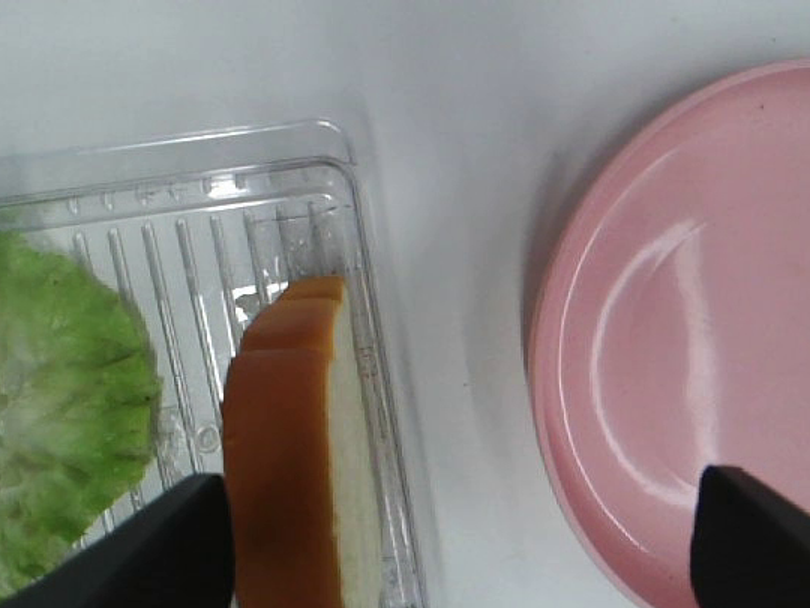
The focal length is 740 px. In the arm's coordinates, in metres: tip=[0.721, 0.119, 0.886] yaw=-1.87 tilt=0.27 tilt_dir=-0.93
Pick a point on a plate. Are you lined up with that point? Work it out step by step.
Plate: at (741, 300)
Where the gripper would land: (387, 354)
Error right in the picture: about 0.133 m
Error up in the picture: about 0.020 m
Picture right, in the arm's axes = (cos(yaw), sin(yaw)) = (cos(-1.87), sin(-1.87)) = (-0.295, -0.956)
Picture up, in the arm's axes = (-sin(yaw), cos(yaw)) = (0.956, -0.295)
Move = error right * picture right + error up * picture up = 0.133 * (-0.295, -0.956) + 0.020 * (0.956, -0.295) = (-0.020, -0.133) m
New position = tip + move = (0.721, 0.119) + (-0.020, -0.133) = (0.701, -0.014) m
Distance to move = sqrt((-0.020)^2 + (-0.133)^2) = 0.134 m
Lined up (within 0.02 m)? 0.134 >= 0.02, so no
